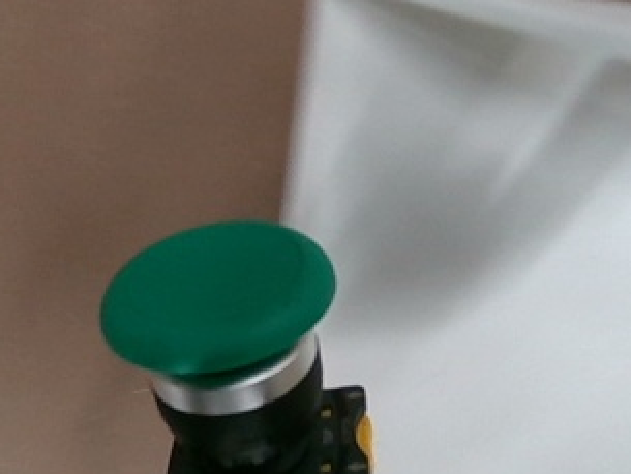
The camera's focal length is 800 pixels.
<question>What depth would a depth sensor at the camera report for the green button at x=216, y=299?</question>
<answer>About 135 millimeters.</answer>
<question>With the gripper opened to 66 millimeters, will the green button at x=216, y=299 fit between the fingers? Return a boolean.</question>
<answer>True</answer>
